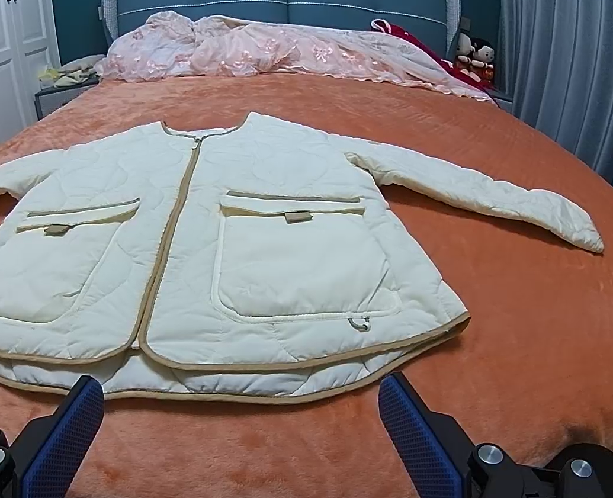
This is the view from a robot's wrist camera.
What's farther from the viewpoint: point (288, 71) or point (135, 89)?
point (288, 71)
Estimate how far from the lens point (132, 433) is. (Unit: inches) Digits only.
8.9
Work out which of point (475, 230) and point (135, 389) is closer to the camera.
point (135, 389)
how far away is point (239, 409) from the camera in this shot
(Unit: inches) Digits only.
10.0
